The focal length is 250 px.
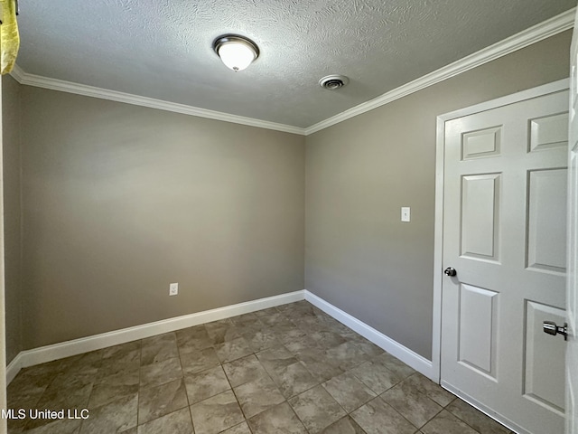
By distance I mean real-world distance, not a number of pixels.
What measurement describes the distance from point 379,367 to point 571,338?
1.40 metres

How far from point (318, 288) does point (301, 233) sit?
2.47ft

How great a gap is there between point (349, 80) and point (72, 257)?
2.80 m

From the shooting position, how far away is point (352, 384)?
187 cm

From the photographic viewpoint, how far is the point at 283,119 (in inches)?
115

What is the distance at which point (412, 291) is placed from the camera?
208 centimetres

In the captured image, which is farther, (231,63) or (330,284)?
(330,284)

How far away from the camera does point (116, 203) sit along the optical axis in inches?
90.4

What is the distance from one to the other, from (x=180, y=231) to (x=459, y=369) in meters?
2.67

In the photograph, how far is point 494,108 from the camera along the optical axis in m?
1.58

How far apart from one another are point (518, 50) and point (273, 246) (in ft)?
8.83

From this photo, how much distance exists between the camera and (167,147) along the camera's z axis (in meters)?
2.50

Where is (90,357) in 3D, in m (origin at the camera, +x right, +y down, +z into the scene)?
(-1.72, 1.22, 2.14)

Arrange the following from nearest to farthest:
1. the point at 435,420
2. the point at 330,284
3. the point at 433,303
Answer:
the point at 435,420
the point at 433,303
the point at 330,284

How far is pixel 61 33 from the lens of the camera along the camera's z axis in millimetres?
1504

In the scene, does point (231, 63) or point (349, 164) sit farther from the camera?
point (349, 164)

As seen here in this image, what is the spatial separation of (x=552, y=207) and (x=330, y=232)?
1865mm

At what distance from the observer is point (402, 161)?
214cm

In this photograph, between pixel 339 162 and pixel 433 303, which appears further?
pixel 339 162

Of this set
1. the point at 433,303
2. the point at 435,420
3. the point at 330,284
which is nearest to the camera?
the point at 435,420

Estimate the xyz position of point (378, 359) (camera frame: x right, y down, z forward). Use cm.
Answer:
(79, 125, 216)

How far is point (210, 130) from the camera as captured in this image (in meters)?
2.72

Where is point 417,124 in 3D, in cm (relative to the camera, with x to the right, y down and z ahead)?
(105, -76, 202)
